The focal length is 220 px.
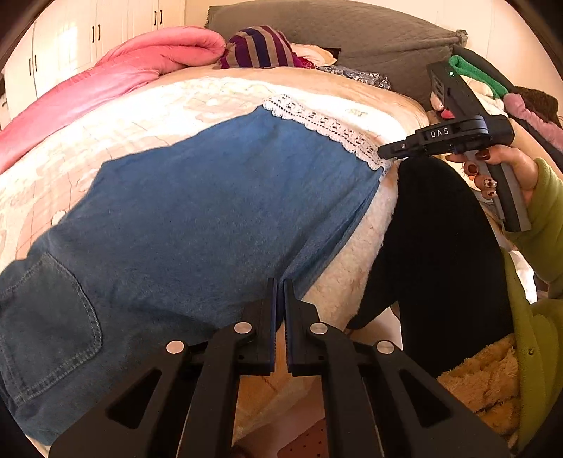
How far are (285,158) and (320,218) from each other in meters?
0.078

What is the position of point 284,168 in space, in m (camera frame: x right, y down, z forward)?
(0.004, -0.058, 0.194)

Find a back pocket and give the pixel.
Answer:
[46,317]

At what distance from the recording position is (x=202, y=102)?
1.220 ft

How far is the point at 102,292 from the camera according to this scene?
98 millimetres

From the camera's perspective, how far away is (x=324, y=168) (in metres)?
0.202

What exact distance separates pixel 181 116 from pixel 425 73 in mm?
1274

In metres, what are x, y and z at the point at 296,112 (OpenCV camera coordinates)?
(0.023, -0.164, 0.265)

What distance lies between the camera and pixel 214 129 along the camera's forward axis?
0.237m

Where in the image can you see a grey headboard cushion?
(334, 31)

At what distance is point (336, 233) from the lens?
6.13 inches

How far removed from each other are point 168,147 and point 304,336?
0.232 meters

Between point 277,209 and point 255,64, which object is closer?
point 277,209

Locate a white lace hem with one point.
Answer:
(327, 123)

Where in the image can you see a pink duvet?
[123, 81]

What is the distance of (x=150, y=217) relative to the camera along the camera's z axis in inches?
5.63

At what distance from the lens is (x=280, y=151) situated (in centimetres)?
21.2

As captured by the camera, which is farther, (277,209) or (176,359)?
(277,209)

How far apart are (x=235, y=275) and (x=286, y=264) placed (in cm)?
3.3

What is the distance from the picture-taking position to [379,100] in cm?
55.5

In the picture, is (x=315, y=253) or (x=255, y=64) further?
(x=255, y=64)

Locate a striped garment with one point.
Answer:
[260, 46]
